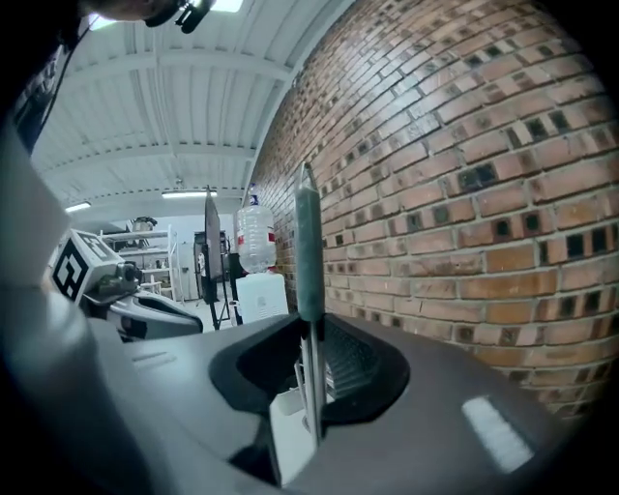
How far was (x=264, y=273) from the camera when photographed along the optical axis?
2.936 feet

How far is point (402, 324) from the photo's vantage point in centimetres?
37.0

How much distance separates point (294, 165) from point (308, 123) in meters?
0.28

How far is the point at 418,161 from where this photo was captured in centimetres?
30.2

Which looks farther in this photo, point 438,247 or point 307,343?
point 438,247

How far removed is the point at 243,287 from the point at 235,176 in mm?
3058

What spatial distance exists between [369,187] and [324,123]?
17.88 inches

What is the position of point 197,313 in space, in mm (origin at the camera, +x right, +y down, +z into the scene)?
(-2349, 1412, 2410)

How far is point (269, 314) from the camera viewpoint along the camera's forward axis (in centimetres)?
79.4

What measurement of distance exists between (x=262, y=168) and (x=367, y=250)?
5.494 ft

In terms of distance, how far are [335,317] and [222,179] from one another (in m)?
3.77

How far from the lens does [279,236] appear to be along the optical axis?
1.23 metres

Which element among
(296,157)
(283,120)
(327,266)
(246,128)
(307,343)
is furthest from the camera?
(246,128)

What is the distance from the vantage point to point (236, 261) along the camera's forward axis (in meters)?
1.32

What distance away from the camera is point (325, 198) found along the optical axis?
2.141 ft

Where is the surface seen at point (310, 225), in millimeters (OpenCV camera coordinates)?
(0, -14, 106)

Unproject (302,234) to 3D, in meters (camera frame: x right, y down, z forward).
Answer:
(-0.007, -0.008, 0.106)

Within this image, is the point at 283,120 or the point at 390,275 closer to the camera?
the point at 390,275

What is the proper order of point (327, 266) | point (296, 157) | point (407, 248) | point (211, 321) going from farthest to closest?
point (211, 321), point (296, 157), point (327, 266), point (407, 248)

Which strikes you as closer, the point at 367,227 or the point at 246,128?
the point at 367,227

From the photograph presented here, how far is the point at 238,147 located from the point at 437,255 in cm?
288.6

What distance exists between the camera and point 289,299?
3.709 feet

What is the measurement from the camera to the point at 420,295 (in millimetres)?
329
